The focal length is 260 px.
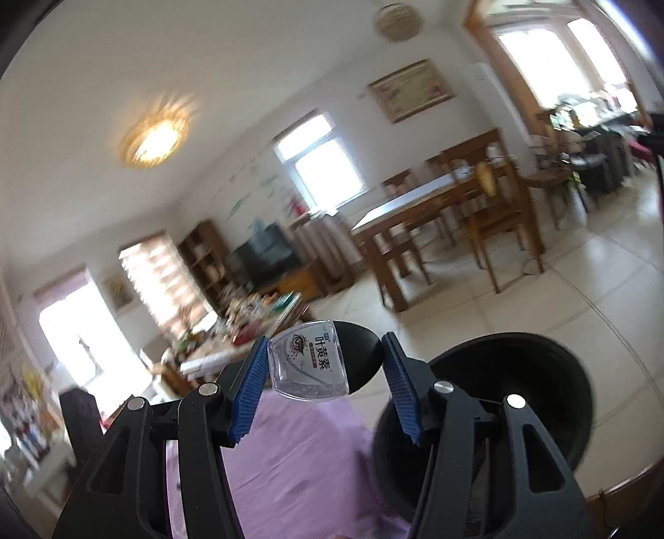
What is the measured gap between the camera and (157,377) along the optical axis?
2841 millimetres

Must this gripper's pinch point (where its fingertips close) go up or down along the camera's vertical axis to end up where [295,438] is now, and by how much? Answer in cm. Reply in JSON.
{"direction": "down", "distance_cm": 23.3}

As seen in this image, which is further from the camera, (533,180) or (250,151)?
(250,151)

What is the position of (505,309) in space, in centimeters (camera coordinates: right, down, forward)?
(114.7, 20.5, 135.3)

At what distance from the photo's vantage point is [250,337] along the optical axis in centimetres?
211.1

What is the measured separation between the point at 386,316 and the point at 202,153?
11.803 ft

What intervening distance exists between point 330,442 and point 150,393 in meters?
3.972

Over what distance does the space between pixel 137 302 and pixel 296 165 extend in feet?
11.333

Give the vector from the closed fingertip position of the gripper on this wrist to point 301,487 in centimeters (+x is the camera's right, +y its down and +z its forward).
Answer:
(-3.8, 25.0, 13.2)

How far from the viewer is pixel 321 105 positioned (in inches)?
123.02

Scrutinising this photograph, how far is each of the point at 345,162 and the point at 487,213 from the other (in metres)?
2.461

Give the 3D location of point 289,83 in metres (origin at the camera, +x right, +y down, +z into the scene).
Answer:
(-0.522, -2.689, 2.744)

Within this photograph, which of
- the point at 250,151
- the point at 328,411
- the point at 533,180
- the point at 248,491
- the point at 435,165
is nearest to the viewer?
the point at 248,491

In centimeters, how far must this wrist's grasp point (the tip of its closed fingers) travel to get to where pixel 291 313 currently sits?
227.8

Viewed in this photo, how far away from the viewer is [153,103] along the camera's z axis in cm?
151.1

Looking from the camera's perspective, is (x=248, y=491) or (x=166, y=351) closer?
(x=248, y=491)

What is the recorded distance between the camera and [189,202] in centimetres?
442.4

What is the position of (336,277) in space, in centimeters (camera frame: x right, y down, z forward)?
(12.7, -1.4, 379.5)

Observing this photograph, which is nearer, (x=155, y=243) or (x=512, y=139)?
(x=512, y=139)

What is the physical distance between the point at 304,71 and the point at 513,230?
10.658 feet

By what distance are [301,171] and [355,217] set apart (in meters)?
1.110

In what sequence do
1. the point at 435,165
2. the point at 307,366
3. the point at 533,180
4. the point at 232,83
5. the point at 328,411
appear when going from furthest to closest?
the point at 435,165
the point at 232,83
the point at 533,180
the point at 328,411
the point at 307,366

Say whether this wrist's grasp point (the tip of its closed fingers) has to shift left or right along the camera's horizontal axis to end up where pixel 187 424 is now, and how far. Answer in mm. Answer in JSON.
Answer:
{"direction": "left", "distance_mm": 42}

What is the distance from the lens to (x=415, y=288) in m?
2.424

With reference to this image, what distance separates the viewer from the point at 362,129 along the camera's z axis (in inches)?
123.23

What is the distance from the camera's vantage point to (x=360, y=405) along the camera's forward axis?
1.426m

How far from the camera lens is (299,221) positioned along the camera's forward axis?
346.3 cm
